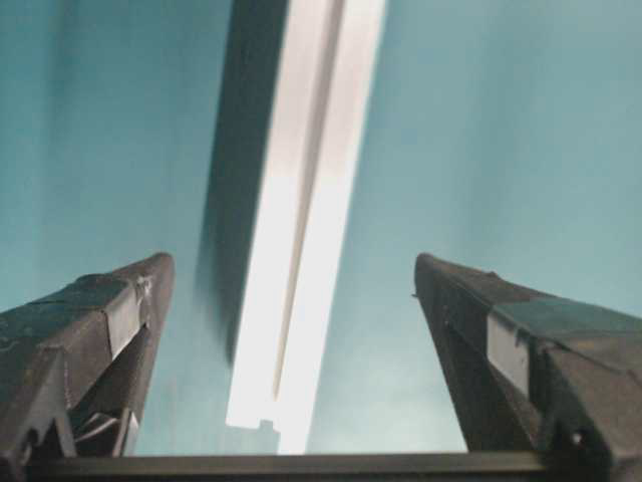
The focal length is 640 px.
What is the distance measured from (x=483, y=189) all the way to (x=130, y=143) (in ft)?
0.517

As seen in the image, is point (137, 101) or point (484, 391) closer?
point (484, 391)

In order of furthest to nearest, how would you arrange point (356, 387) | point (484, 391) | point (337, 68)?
point (356, 387) > point (337, 68) > point (484, 391)

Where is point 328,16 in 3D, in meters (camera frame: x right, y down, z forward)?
(0.006, -0.074, 0.216)

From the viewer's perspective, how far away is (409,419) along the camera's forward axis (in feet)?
0.986

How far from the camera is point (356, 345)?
0.296 metres

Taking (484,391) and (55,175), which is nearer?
(484,391)

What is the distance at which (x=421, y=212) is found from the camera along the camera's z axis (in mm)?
287

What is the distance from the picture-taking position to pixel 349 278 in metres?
0.291

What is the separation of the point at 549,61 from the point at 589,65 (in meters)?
0.018

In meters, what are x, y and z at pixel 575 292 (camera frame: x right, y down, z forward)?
(0.124, 0.026, 0.297)

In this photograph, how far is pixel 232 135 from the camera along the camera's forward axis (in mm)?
281

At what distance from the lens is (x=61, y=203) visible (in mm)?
280

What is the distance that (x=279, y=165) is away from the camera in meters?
0.224

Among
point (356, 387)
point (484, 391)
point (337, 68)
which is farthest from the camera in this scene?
point (356, 387)

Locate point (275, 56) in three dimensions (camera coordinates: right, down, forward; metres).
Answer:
(-0.015, -0.078, 0.276)

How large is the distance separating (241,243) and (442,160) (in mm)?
97

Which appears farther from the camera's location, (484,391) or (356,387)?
(356,387)

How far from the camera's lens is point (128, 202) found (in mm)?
283

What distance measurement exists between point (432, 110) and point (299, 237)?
9.4 centimetres

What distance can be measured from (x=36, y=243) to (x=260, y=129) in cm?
11.1

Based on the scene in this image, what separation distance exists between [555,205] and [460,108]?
63mm

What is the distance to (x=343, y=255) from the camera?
0.289 metres
